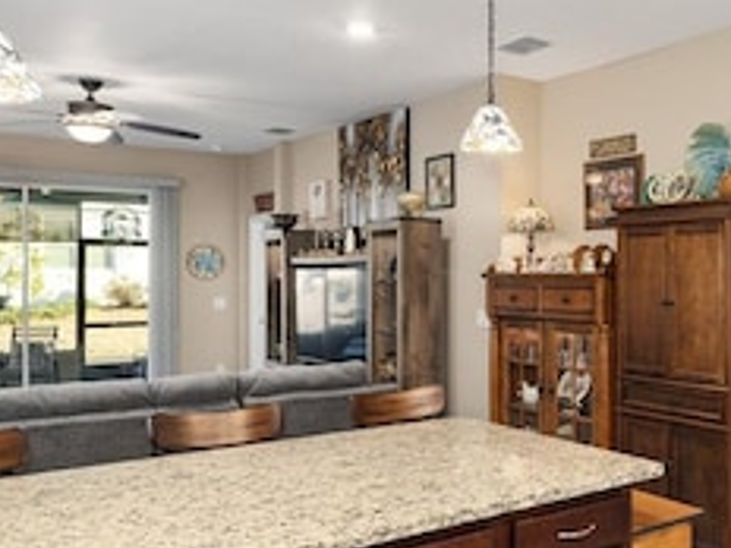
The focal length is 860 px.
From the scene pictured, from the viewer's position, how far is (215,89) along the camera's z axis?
6908mm

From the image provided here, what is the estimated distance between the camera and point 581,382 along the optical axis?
16.1ft

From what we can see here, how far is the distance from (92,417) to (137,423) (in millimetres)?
186

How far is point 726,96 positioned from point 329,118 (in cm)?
407

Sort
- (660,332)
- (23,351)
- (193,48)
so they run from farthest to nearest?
(23,351), (193,48), (660,332)

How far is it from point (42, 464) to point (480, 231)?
10.2 ft

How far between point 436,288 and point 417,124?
1.41m

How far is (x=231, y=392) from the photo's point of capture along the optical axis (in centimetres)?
489

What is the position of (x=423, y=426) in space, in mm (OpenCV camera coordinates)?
(231, 553, 3150)

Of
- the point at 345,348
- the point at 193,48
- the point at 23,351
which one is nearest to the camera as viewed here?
the point at 193,48

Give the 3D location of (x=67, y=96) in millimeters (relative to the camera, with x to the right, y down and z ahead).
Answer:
(-2100, -1338, 7346)

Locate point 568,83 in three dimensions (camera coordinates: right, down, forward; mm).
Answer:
(1391, -1302, 5704)

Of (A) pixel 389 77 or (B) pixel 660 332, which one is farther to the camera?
(A) pixel 389 77

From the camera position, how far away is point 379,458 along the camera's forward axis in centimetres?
265

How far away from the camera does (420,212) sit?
6.71m

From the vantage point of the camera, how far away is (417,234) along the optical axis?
21.2 feet

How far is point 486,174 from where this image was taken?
19.9 ft

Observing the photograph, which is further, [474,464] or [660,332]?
[660,332]

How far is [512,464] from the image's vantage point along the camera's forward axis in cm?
248

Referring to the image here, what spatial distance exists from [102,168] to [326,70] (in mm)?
4410

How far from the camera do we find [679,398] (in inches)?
164

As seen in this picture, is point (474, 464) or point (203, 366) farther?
point (203, 366)

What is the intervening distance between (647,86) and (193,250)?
6.26m
